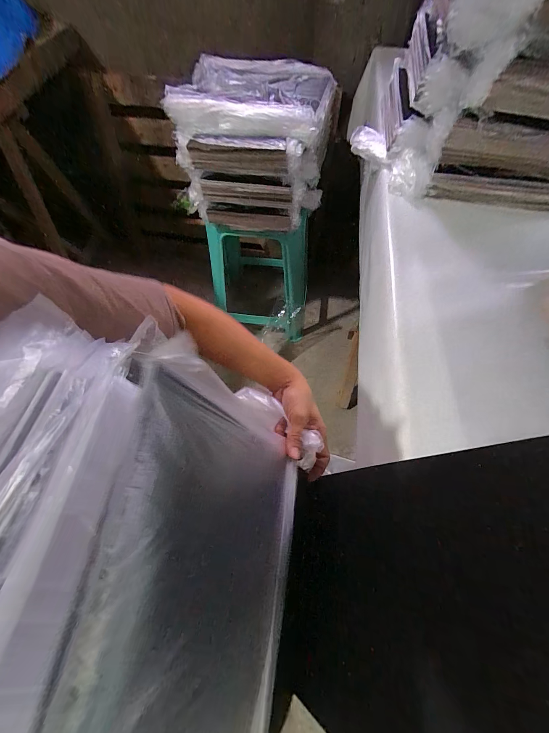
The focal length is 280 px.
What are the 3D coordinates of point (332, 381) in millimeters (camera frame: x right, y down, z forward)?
(248, 62, 1211)

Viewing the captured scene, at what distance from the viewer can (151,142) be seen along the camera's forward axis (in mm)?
1130

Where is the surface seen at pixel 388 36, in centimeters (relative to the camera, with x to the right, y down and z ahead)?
(33.6, -97.2, 83.8)

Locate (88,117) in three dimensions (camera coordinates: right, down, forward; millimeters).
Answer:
(-668, -890, 1018)

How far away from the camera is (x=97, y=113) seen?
1.030 m

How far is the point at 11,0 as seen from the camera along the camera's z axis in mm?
768

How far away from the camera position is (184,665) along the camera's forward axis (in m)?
0.223

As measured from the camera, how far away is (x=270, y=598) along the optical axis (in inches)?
11.00

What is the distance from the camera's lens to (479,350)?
1.410ft

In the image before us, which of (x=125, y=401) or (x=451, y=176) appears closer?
(x=125, y=401)

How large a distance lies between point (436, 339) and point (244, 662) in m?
0.469

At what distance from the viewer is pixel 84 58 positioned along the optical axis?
3.108 ft

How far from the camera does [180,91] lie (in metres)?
0.662

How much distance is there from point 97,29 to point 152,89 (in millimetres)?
178

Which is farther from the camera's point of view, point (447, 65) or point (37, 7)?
point (37, 7)

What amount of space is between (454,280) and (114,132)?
4.364 ft

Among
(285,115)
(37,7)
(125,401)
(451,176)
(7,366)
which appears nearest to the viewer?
(7,366)

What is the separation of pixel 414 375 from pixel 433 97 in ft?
1.497

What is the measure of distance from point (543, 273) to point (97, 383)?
2.073 feet

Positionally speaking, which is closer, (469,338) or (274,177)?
(469,338)

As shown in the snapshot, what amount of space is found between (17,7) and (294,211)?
3.058ft

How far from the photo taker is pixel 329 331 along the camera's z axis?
1.380m

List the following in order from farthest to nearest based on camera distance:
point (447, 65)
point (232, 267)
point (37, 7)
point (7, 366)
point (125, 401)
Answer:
point (232, 267), point (37, 7), point (447, 65), point (125, 401), point (7, 366)
